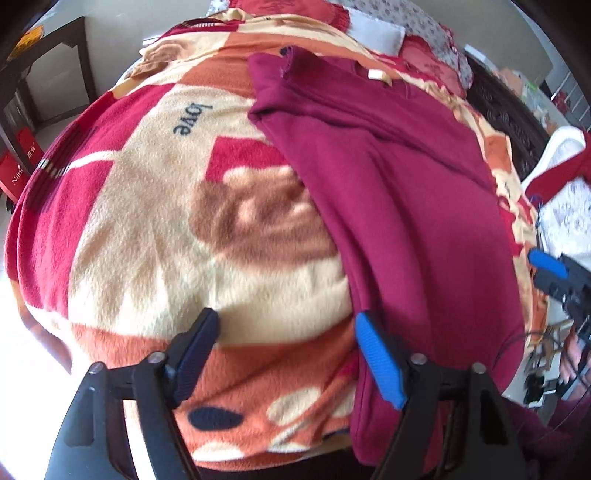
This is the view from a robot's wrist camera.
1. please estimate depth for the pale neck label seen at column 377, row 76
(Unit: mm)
~274 mm
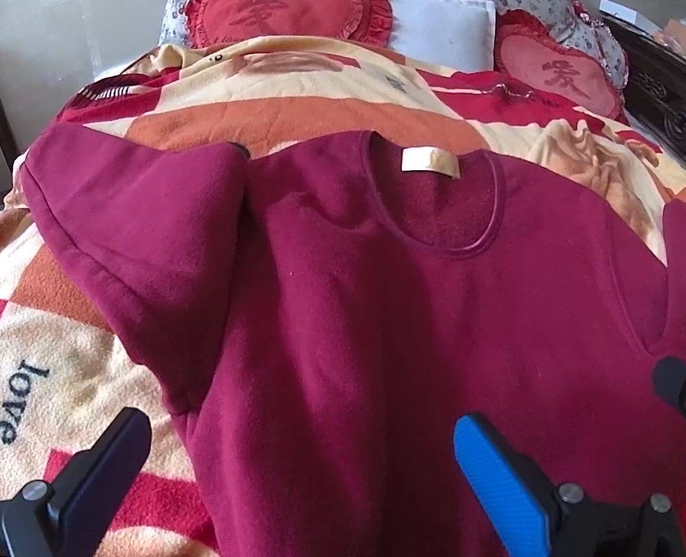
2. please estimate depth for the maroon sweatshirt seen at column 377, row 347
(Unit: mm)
~167 mm
